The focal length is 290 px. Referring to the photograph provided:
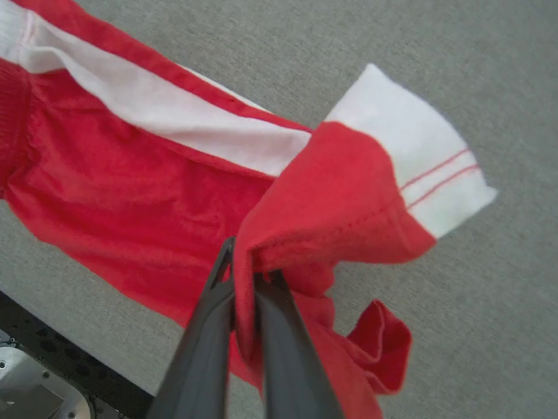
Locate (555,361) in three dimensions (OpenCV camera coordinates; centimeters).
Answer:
(18.0, 9.9, 19.7)

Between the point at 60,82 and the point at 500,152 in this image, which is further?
the point at 500,152

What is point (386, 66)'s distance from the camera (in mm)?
186

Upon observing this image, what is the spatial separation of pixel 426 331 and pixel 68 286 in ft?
0.74

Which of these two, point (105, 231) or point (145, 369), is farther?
point (145, 369)

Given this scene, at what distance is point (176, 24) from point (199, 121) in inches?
3.06

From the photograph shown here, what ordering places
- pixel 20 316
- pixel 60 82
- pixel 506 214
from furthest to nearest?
pixel 20 316 → pixel 506 214 → pixel 60 82

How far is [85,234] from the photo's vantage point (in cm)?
14.5

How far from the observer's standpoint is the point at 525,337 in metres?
0.19

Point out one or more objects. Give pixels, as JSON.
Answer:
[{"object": "white cuff", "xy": [434, 174]}]

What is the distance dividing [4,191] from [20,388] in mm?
362

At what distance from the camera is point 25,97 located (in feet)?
0.42

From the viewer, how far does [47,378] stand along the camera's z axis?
1.121ft

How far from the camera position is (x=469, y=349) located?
7.42 inches

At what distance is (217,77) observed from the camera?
0.549ft

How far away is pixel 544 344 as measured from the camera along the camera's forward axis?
0.20 meters

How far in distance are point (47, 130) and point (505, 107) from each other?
0.28 metres

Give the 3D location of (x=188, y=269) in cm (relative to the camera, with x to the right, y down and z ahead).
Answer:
(-5.0, 3.3, 15.4)
